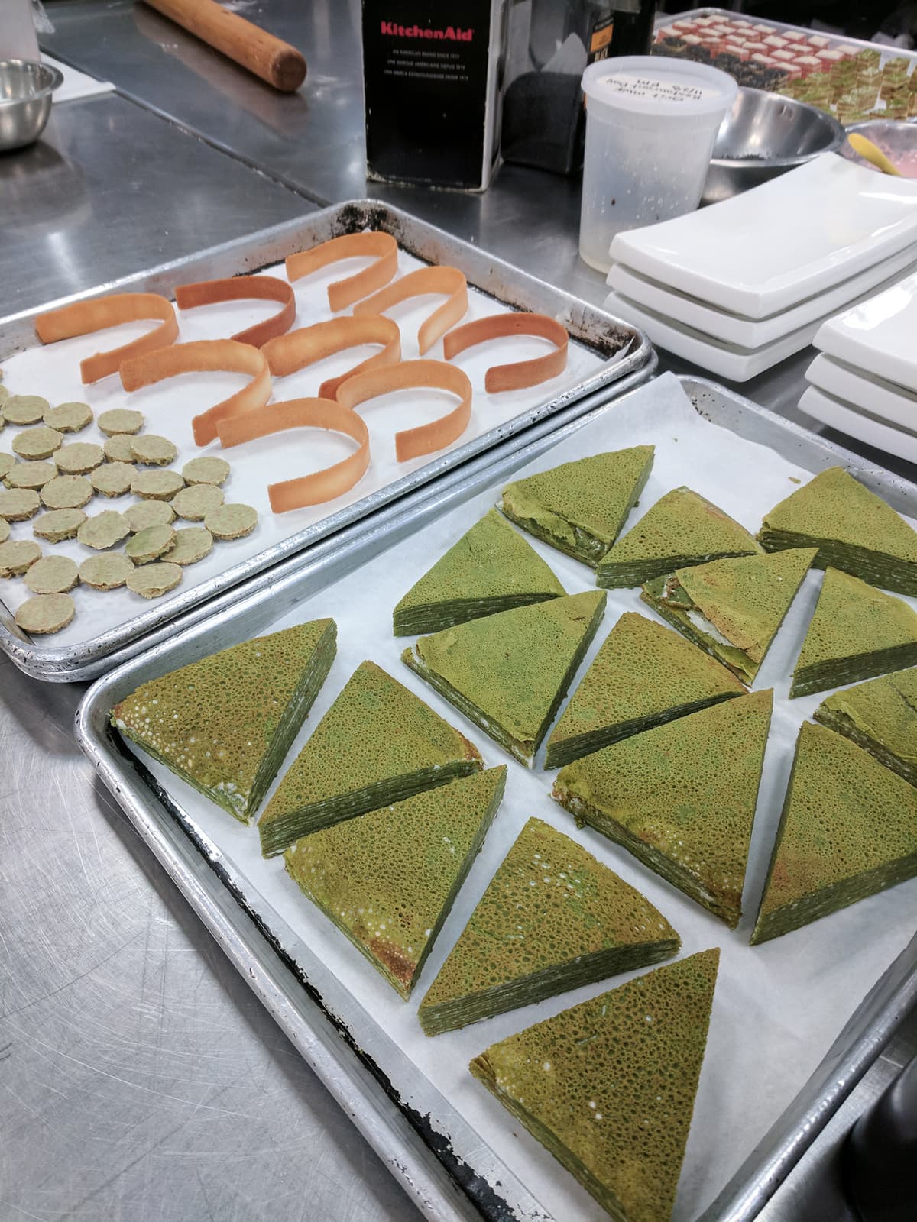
[INFO] width of the orange tuile strip at (305, 421) (centimetres): 7
[INFO] the orange tuile strip at (305, 421) depth (centimetres): 72
[INFO] approx. length of the plastic deli container (centimetres): 15
[INFO] the plastic container lid span (centimetres): 10
